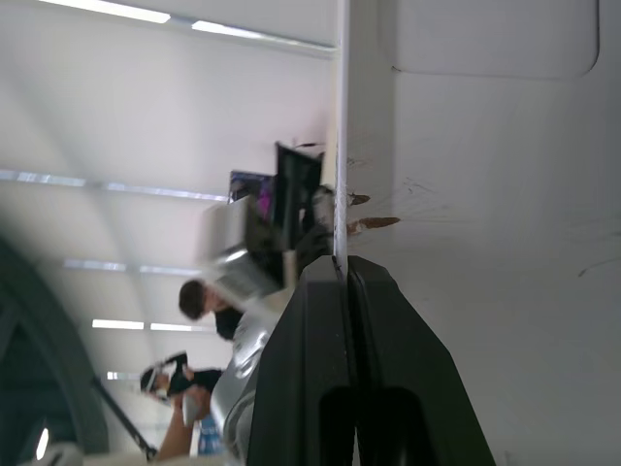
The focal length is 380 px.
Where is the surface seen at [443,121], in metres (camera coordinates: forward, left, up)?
(0.125, -0.045, 0.036)

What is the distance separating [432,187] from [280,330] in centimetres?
7.3

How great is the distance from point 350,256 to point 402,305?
2.1 cm

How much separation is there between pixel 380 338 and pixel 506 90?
10.7 cm

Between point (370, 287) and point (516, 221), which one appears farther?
point (516, 221)

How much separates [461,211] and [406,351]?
2.70 inches

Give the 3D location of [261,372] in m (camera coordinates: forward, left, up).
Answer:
(0.064, 0.007, -0.023)

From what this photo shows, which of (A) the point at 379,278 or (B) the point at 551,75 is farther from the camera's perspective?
(B) the point at 551,75

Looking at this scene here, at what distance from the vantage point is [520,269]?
116 mm

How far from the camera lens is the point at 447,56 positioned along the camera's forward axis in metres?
0.131

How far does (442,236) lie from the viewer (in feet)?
0.385

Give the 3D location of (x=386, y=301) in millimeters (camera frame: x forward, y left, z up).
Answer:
(73, -15, -13)

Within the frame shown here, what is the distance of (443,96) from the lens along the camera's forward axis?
0.418 ft

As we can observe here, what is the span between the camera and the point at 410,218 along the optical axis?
4.66 inches

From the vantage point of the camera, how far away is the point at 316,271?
8.5 centimetres

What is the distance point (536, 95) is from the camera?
0.422ft

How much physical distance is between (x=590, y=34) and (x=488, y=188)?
0.073 meters

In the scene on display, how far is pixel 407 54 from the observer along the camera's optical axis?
132 mm

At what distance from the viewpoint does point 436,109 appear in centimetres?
12.6
